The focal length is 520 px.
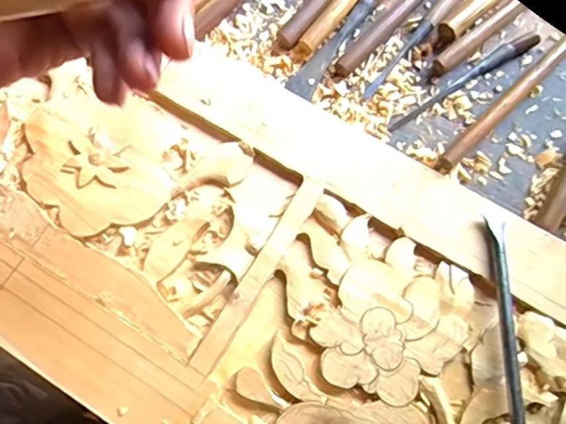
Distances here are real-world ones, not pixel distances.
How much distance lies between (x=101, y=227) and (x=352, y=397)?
8.06 inches

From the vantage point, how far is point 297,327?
1.119 feet

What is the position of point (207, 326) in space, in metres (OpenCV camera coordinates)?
(-0.050, 0.076, 0.346)

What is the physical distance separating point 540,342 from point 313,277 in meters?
0.151

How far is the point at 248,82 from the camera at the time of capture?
0.403m

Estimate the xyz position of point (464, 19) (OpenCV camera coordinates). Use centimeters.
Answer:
(15.4, -16.3, 43.9)

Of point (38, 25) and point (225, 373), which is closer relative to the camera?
point (38, 25)

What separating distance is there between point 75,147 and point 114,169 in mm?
34

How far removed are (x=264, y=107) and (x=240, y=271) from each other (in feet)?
0.409

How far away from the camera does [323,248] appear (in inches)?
14.00

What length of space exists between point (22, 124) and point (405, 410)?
0.337 m

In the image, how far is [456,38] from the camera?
437mm

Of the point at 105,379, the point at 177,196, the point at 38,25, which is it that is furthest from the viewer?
the point at 177,196

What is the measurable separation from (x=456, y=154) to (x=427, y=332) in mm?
154

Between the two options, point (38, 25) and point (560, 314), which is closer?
point (38, 25)

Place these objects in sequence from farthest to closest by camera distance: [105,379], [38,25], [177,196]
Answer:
[177,196] > [105,379] > [38,25]

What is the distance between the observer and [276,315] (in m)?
0.348

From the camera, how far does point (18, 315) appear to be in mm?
350

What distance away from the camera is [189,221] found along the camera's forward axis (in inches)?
14.24

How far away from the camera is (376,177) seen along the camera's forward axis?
366 mm

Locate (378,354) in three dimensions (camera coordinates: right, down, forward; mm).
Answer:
(61, 92, 334)

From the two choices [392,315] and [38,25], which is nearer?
[38,25]

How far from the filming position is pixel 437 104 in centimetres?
43.7
